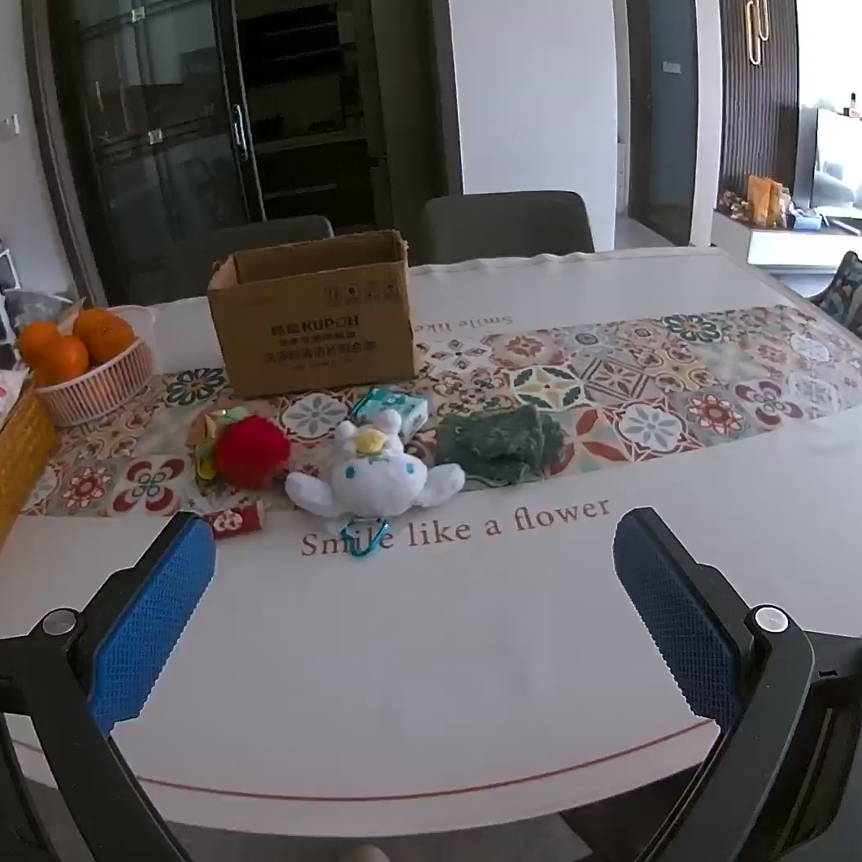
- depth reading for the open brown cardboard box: 22 inches
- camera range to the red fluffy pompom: 18 inches
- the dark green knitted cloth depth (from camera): 18 inches
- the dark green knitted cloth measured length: 5 inches
